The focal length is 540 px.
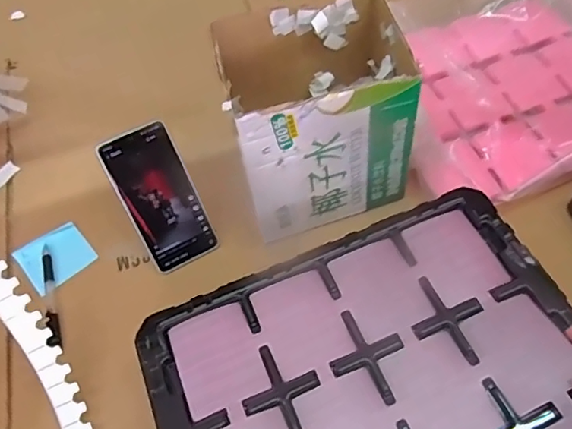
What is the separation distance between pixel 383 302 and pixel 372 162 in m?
0.159

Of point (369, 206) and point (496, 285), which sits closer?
point (496, 285)

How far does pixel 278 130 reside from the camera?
49.9 centimetres

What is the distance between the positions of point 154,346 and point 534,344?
1.098 ft

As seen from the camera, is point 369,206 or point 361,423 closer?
point 361,423

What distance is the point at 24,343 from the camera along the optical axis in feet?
1.745

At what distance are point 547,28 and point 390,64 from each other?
0.351m

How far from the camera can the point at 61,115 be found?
0.808 metres

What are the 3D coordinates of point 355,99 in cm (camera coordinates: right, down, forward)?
(6.5, -10.8, 50.1)

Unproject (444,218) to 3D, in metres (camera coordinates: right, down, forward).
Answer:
(0.162, 0.004, 0.551)

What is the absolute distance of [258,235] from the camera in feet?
2.156

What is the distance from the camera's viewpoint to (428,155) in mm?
621

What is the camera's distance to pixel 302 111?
1.604ft

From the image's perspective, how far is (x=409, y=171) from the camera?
645 mm

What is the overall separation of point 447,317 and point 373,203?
19.9 cm

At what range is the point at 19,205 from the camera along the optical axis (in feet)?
2.355

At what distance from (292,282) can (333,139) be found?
0.149 m

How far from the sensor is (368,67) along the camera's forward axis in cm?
64.3

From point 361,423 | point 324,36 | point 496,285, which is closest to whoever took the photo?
point 361,423

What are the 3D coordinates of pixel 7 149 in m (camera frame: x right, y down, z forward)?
(-0.392, -0.093, 0.767)

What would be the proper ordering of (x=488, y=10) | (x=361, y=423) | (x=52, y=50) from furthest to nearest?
(x=52, y=50)
(x=488, y=10)
(x=361, y=423)

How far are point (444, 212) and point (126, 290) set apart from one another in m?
0.364
